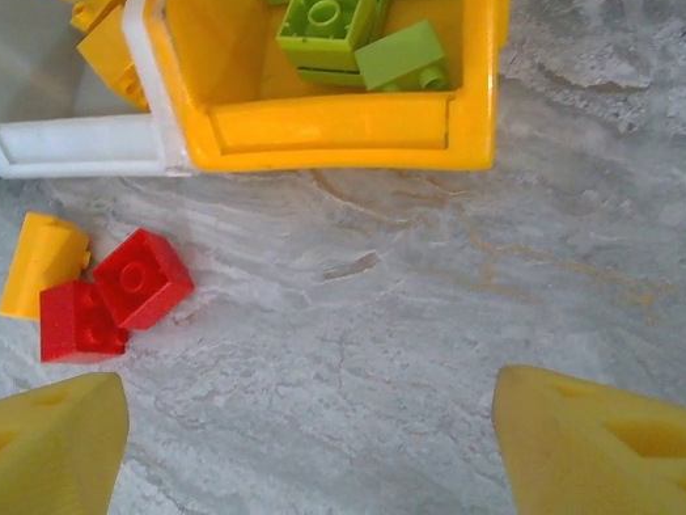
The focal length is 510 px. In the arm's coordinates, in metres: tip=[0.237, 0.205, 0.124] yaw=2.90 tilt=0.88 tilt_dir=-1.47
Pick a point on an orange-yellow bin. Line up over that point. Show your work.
Orange-yellow bin: at (248, 114)
Going straight down, the gripper lands at: (420, 394)
Offset right in the image ~ -0.048 m
Offset up in the image ~ 0.102 m
Image right, in the arm's axes = (cos(yaw), sin(yaw)) = (cos(2.90), sin(2.90)) = (-0.971, 0.239)
Image up, in the arm's axes = (-sin(yaw), cos(yaw)) = (-0.239, -0.971)
Move = offset right * image right + offset up * image up = -0.048 * (-0.971, 0.239) + 0.102 * (-0.239, -0.971) = (0.022, -0.111) m
New position = tip + move = (0.237, 0.205) + (0.022, -0.111) = (0.259, 0.094) m
Distance to move = sqrt(0.022**2 + (-0.111)**2) = 0.113 m
Lined up before the move (within 0.02 m)? 0.113 >= 0.02, so no
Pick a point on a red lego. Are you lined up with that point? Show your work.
Red lego: at (143, 279)
Going straight down, the gripper lands at: (420, 394)
Offset right in the image ~ -0.108 m
Offset up in the image ~ 0.047 m
Image right, in the arm's axes = (cos(yaw), sin(yaw)) = (cos(2.90), sin(2.90)) = (-0.971, 0.239)
Image up, in the arm's axes = (-sin(yaw), cos(yaw)) = (-0.239, -0.971)
Move = offset right * image right + offset up * image up = -0.108 * (-0.971, 0.239) + 0.047 * (-0.239, -0.971) = (0.094, -0.071) m
New position = tip + move = (0.237, 0.205) + (0.094, -0.071) = (0.331, 0.134) m
Distance to move = sqrt(0.094**2 + (-0.071)**2) = 0.118 m
Lined up (within 0.02 m)? 0.118 >= 0.02, so no
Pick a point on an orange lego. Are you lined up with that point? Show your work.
Orange lego: at (50, 256)
Going straight down, the gripper lands at: (420, 394)
Offset right in the image ~ -0.158 m
Offset up in the image ~ 0.062 m
Image right, in the arm's axes = (cos(yaw), sin(yaw)) = (cos(2.90), sin(2.90)) = (-0.971, 0.239)
Image up, in the arm's axes = (-sin(yaw), cos(yaw)) = (-0.239, -0.971)
Move = offset right * image right + offset up * image up = -0.158 * (-0.971, 0.239) + 0.062 * (-0.239, -0.971) = (0.139, -0.098) m
New position = tip + move = (0.237, 0.205) + (0.139, -0.098) = (0.376, 0.107) m
Distance to move = sqrt(0.139**2 + (-0.098)**2) = 0.170 m
Lined up (within 0.02 m)? 0.170 >= 0.02, so no
